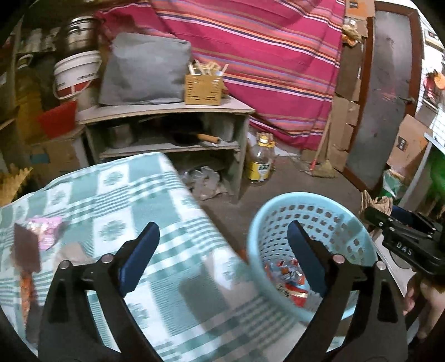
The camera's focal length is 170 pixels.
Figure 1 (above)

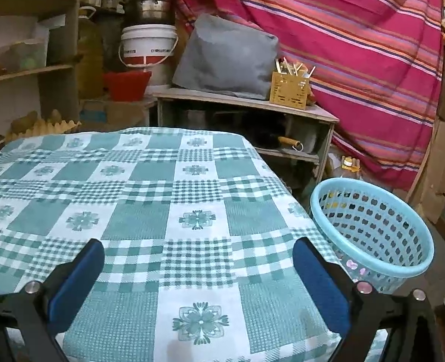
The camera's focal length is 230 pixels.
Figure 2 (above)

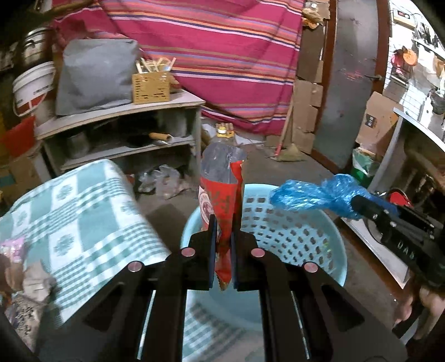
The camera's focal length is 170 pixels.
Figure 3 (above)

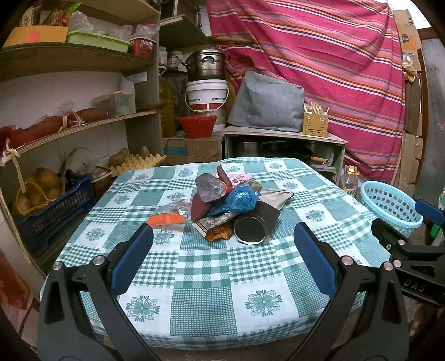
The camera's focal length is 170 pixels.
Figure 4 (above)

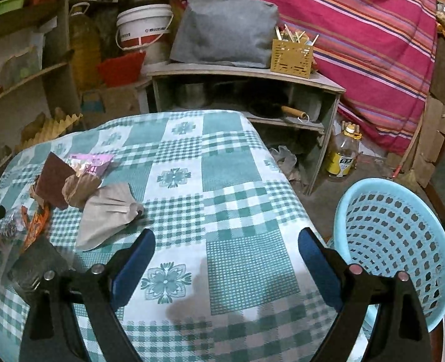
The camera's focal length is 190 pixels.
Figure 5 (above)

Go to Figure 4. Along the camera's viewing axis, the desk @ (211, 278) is 21.4 centimetres out.
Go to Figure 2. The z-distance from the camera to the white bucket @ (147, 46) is 93.0 centimetres.
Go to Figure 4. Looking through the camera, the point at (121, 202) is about 40.0 centimetres away.
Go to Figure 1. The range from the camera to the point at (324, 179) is 131.7 centimetres.
